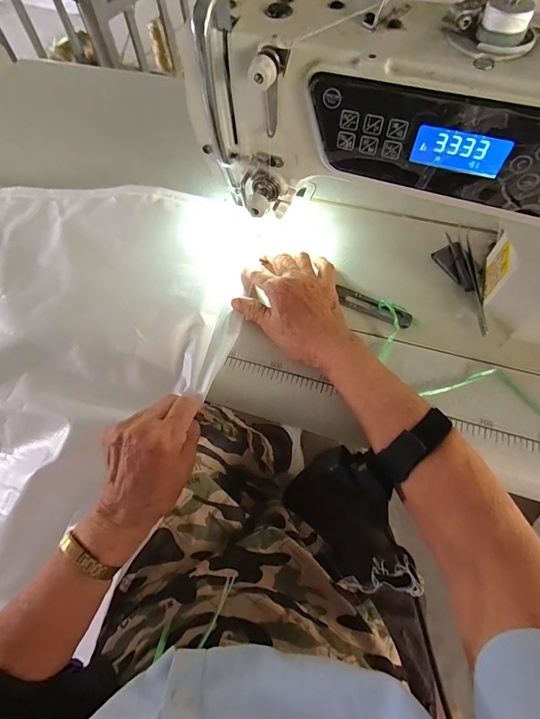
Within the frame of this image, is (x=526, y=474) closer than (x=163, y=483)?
No

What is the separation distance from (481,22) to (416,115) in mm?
59

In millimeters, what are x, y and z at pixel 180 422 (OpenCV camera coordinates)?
(-71, 51, 292)

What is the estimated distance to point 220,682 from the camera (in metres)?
0.23

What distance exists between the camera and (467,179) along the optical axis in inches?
9.81

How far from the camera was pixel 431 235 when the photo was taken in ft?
1.39

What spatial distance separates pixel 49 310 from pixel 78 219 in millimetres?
122

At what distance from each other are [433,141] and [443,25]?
6.6cm

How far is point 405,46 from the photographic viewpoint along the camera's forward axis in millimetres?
220

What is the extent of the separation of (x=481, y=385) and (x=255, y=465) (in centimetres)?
35.7

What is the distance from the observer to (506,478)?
12.66 inches

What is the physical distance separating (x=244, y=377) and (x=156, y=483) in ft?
0.42

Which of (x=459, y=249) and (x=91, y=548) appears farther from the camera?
(x=459, y=249)

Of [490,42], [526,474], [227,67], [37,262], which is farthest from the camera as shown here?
[37,262]

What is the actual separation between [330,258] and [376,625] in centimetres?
40.1

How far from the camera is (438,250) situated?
41.2 cm

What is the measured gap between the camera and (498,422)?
332 millimetres

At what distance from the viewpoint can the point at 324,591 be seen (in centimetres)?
39.7

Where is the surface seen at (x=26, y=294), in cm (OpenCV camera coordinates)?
(-25.4, -6.8, 38.3)

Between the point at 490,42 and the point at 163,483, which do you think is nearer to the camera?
the point at 490,42

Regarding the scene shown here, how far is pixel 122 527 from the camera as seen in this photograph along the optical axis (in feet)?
0.93

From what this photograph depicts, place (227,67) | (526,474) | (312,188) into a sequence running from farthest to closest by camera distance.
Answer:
1. (312,188)
2. (526,474)
3. (227,67)

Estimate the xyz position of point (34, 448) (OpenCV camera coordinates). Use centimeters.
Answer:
(-22.4, 8.5, 34.9)
